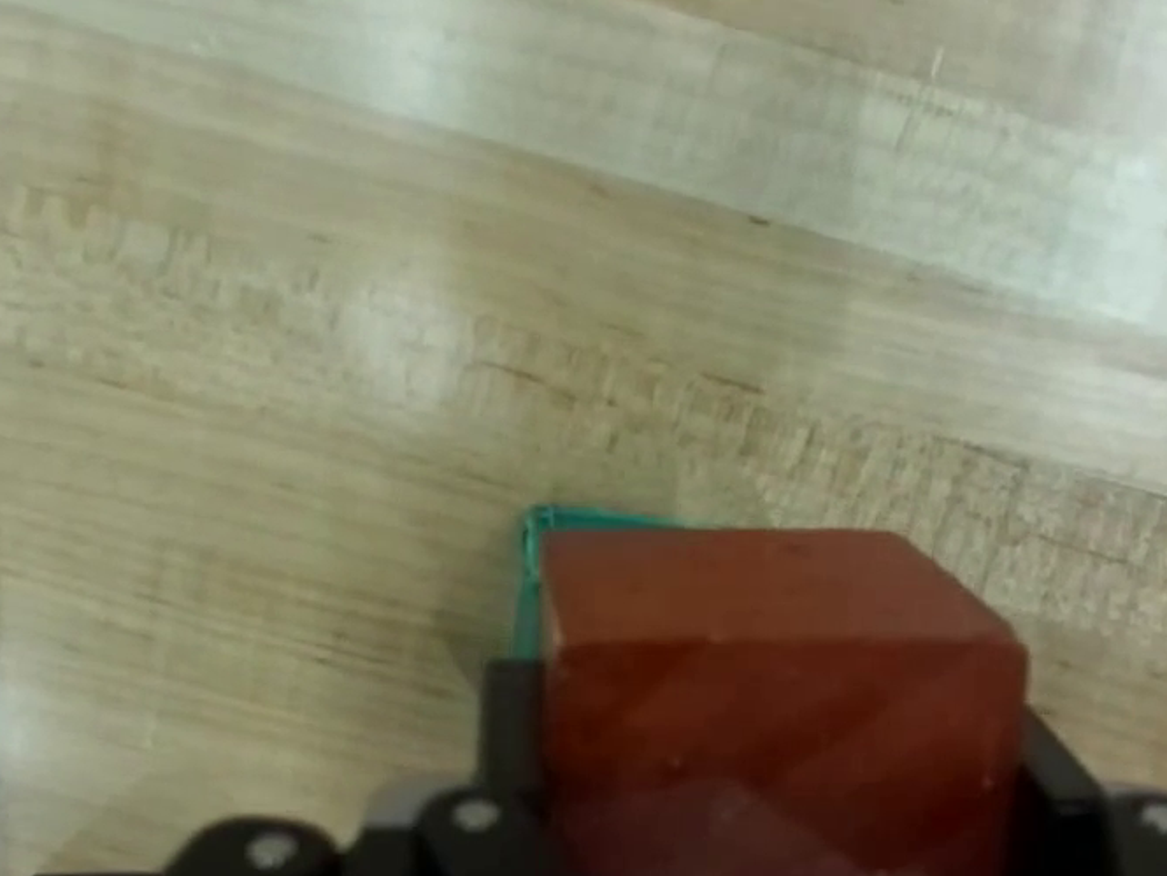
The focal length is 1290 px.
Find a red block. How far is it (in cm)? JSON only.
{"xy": [773, 759], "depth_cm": 13.6}
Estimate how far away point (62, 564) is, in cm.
23.0
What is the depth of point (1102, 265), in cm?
21.4
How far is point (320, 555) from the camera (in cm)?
22.9
